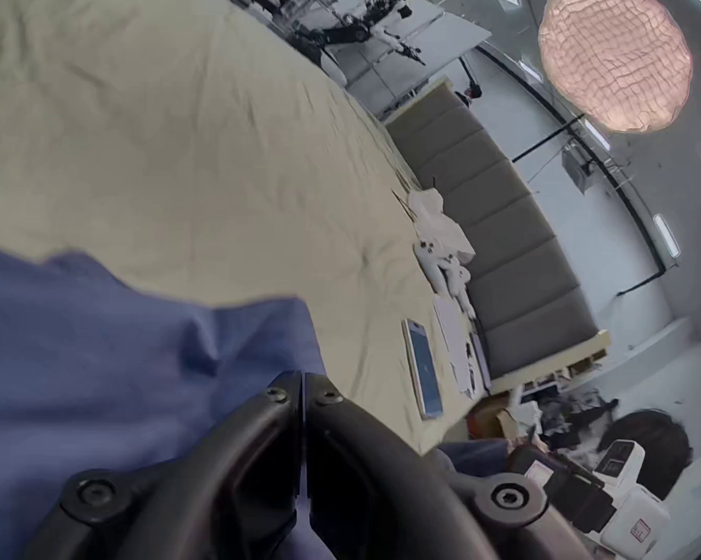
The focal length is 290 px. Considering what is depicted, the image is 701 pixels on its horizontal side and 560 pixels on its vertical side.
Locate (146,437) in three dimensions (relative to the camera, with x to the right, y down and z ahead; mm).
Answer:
(-94, 81, 107)

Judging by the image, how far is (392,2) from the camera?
5.597ft

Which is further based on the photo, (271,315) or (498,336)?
(498,336)

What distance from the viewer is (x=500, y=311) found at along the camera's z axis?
82.0 cm

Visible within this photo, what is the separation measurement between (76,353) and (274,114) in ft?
1.373

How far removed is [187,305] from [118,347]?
0.055 meters

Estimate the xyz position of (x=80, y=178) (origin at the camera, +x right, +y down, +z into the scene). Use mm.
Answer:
(-171, -61, 124)

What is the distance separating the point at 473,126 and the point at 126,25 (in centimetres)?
108.1

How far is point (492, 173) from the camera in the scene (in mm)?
881

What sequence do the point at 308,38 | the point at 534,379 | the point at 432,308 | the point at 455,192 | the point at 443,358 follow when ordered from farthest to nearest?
1. the point at 308,38
2. the point at 455,192
3. the point at 534,379
4. the point at 432,308
5. the point at 443,358

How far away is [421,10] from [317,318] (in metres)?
4.117

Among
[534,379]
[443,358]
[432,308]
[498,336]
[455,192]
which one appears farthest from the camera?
[455,192]

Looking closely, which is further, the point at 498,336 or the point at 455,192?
the point at 455,192

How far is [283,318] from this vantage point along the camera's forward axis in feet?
0.723

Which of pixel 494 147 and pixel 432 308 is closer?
pixel 432 308

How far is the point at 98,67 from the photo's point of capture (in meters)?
0.148

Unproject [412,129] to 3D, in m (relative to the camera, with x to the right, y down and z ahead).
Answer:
(0.272, -0.614, 1.097)

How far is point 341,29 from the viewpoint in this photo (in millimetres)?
1943

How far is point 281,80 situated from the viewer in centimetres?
48.8

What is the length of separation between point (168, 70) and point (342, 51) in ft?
14.066

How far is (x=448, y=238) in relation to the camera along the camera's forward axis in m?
0.783

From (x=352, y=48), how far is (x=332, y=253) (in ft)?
13.817

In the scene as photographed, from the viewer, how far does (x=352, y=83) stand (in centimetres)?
302.8
